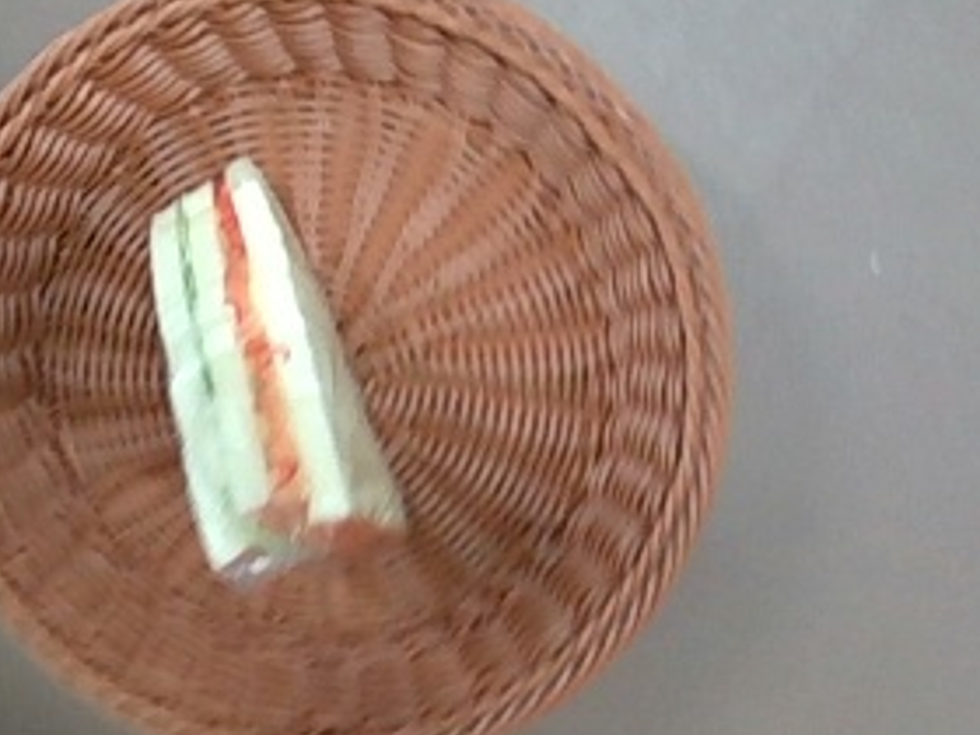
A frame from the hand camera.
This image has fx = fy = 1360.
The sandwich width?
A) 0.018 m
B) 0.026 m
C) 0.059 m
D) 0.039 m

C

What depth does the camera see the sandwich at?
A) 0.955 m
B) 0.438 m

B

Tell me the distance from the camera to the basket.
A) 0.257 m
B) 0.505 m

B

